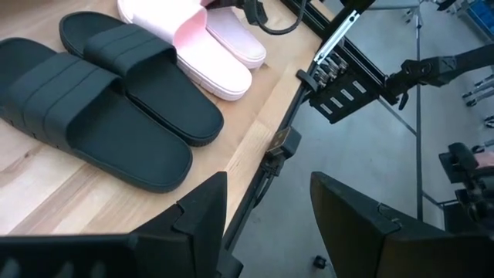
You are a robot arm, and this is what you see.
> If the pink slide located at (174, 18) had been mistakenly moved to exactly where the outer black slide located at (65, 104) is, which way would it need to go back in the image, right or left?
right
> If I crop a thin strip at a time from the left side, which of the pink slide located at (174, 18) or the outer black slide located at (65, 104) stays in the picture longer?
the pink slide
